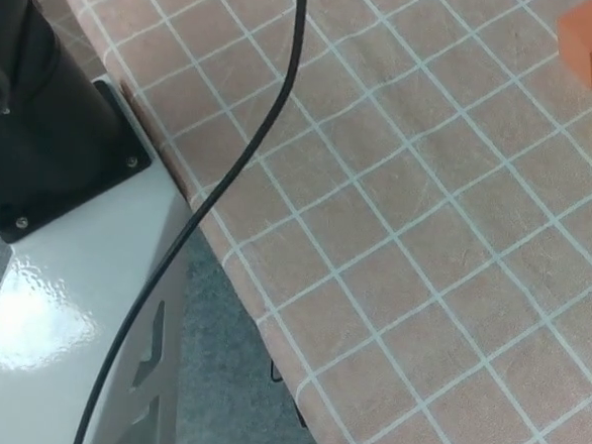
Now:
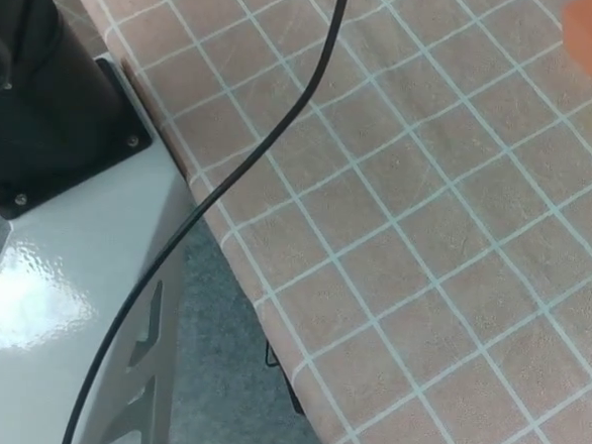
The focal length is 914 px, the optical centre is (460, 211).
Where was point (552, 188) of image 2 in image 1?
[551, 199]
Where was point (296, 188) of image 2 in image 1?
[296, 204]
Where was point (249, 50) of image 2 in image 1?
[246, 69]
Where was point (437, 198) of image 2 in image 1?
[438, 211]
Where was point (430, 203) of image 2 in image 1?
[430, 216]
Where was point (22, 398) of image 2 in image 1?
[27, 420]
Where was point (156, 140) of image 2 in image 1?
[155, 161]
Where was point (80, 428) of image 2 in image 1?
out of view
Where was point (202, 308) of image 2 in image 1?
[206, 325]
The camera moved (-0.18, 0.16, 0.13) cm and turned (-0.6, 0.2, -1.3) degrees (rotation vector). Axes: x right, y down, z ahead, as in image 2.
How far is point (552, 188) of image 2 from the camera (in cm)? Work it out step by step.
Same point in image 1: (551, 199)
Lens distortion: small
Without the rotation = (551, 199) rotated by (0.6, -0.2, 1.3) degrees = (548, 191)
Shift in x = 548 - 552 = -4 px, too small to triangulate
Estimated depth: about 53.3 cm
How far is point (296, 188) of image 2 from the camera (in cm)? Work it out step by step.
Same point in image 1: (296, 204)
Lens distortion: small
Without the rotation = (296, 204) rotated by (0.6, -0.2, 1.3) degrees = (293, 191)
Shift in x = 293 - 296 = -3 px, too small to triangulate
Estimated depth: about 55.4 cm
